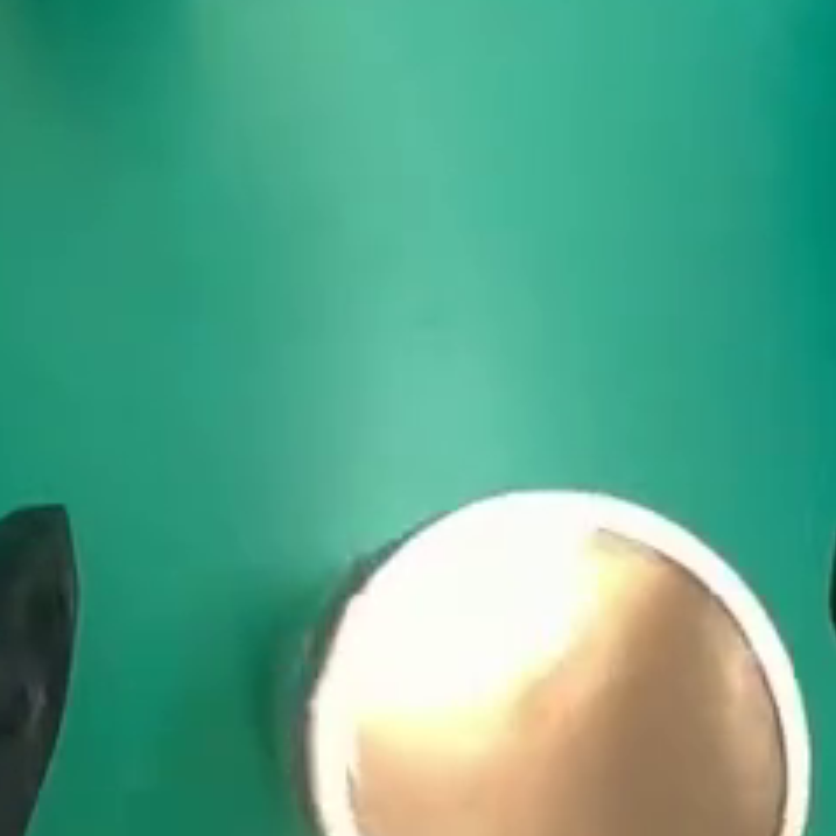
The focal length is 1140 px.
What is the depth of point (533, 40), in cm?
28.4
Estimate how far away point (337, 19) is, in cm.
27.8
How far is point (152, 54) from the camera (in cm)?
26.9
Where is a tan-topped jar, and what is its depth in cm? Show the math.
Location: (550, 736)
Edge pixels: (302, 738), (809, 738)
Size in pixels = 809 - 302 = 507 px
Actual size ~ 5.8 cm
Depth = focal length * actual size / size in pixels = 1140 * 5.8 / 507 = 13.0 cm
